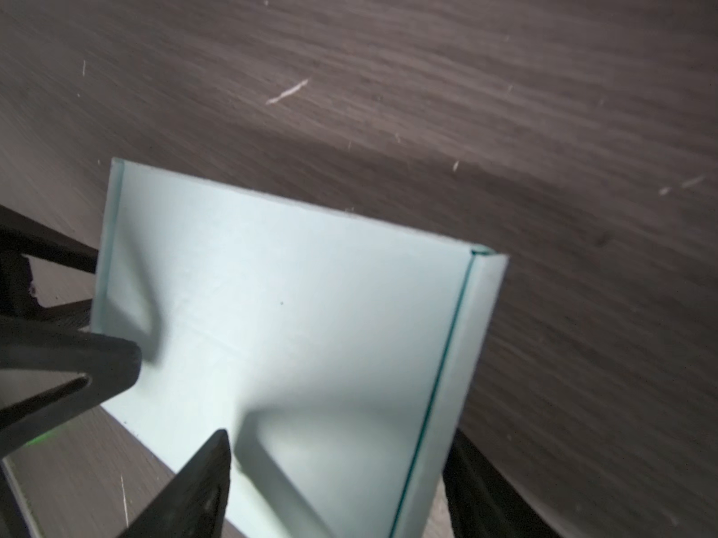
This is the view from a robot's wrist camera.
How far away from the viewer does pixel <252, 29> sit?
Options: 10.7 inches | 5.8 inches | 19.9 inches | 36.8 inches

5.8 inches

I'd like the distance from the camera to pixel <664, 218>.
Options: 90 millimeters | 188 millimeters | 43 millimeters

90 millimeters

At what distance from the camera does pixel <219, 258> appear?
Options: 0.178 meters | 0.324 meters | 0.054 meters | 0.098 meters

0.098 meters

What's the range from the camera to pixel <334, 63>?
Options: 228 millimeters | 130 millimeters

130 millimeters

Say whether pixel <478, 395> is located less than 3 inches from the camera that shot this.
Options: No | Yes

No

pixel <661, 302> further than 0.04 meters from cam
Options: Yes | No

Yes

